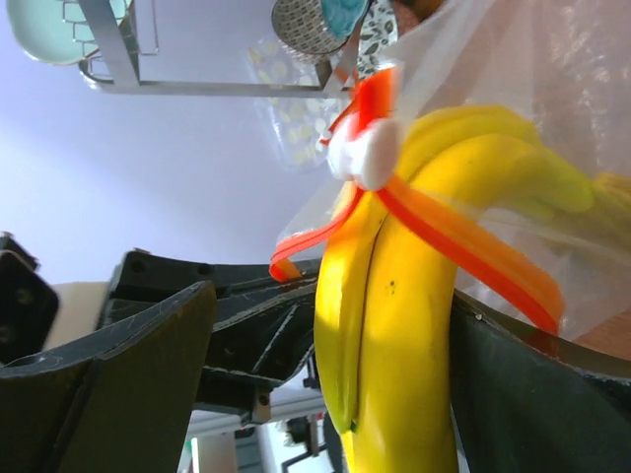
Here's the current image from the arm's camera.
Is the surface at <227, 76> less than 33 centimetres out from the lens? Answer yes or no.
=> no
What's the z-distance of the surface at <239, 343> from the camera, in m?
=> Close to 0.195 metres.
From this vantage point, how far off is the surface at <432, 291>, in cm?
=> Depth: 10.7 centimetres.
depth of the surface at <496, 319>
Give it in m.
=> I'd say 0.102 metres.
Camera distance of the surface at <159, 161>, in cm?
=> The depth is 71.5 centimetres.
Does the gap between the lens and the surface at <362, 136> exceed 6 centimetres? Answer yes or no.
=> yes
